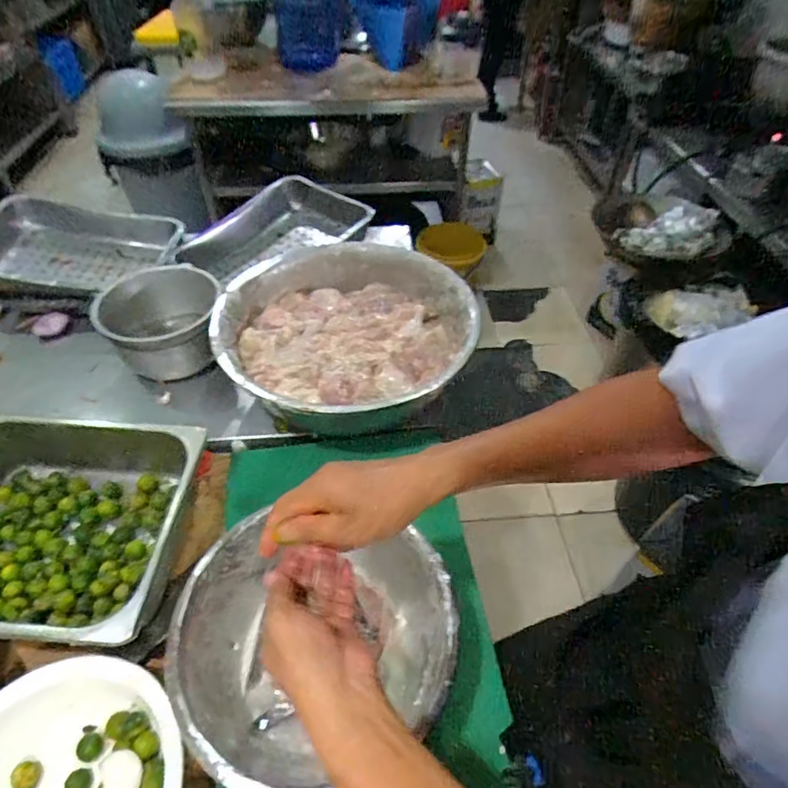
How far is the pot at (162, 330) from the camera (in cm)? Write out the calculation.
Opposite edges: (89, 314), (211, 314)
True size ≈ 20.4 cm
Size in pixels = 211 - 89 = 122 px
Focal length ≈ 510 px
Distance = focal length · true size / size in pixels = 510 · 20.4 / 122 = 85.3 cm
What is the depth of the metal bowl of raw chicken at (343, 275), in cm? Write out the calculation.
Opposite edges: (208, 335), (480, 335)
True size ≈ 43.1 cm
Size in pixels = 480 - 208 = 272 px
Distance = focal length · true size / size in pixels = 510 · 43.1 / 272 = 80.8 cm
